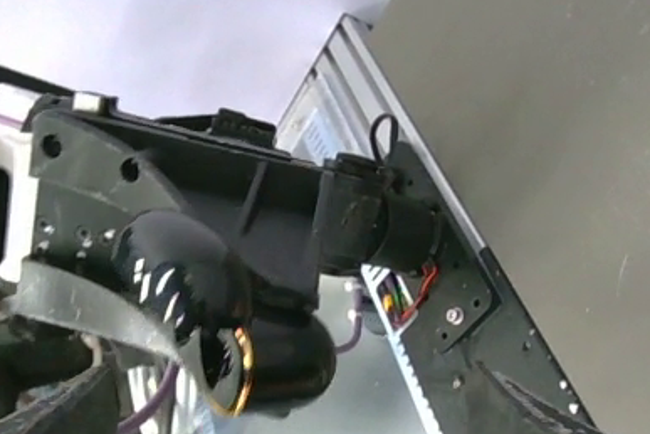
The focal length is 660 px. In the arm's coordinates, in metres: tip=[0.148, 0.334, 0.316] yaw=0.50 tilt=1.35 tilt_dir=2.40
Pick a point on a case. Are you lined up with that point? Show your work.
Case: at (276, 362)
Spot straight below the gripper: (294, 382)
Error right in the image ≈ 0.001 m
Error up in the image ≈ 0.004 m
Image right, in the arm's axes = (cos(yaw), sin(yaw)) = (cos(0.50), sin(0.50)) = (0.878, 0.479)
Image up, in the arm's axes = (-sin(yaw), cos(yaw)) = (-0.479, 0.878)
Move = error right × image right + error up × image up = 0.001 × (0.878, 0.479) + 0.004 × (-0.479, 0.878) = (-0.001, 0.004) m
New position = tip + move = (0.148, 0.334) + (-0.001, 0.004) = (0.147, 0.338) m
Distance to move = √((-0.001)² + 0.004²) = 0.004 m
Lined up (within 0.02 m)? 0.004 < 0.02, so yes
